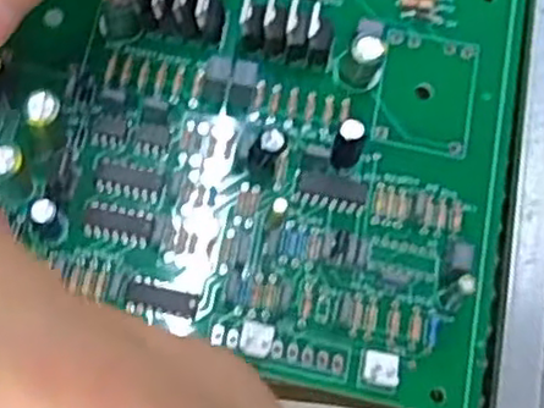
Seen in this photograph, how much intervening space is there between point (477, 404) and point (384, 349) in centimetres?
2.7

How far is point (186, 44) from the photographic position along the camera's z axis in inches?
9.08

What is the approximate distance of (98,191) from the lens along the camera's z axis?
0.213m

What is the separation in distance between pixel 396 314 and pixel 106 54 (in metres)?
0.108

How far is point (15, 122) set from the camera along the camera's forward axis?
216 millimetres

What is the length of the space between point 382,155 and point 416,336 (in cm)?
5.0

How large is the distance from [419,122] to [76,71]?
0.321 ft

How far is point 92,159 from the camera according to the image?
215 mm

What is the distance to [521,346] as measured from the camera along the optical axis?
0.216 m

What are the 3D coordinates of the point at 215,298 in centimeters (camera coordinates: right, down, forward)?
(-1.5, 2.5, 20.8)

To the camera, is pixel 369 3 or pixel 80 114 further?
pixel 369 3

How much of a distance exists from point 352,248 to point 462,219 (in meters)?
0.031

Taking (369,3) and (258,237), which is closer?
(258,237)

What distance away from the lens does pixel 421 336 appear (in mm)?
213

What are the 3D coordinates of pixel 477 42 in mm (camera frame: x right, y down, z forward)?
(57, -46, 245)

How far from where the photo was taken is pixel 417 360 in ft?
0.692

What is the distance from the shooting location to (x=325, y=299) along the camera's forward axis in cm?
21.3

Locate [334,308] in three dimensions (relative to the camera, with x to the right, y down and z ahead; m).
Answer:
(0.016, 0.027, 0.212)

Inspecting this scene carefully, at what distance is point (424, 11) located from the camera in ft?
0.805

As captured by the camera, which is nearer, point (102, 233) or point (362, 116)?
point (102, 233)

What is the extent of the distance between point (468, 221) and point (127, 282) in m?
0.093
